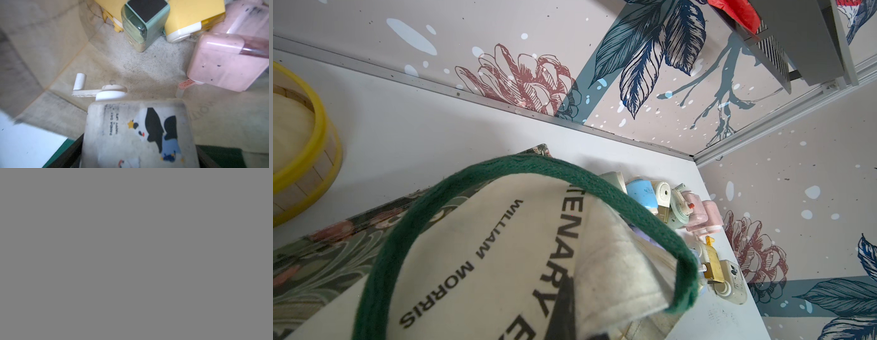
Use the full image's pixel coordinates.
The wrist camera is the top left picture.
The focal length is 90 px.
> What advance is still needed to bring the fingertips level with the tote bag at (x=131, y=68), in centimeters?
12.5 centimeters
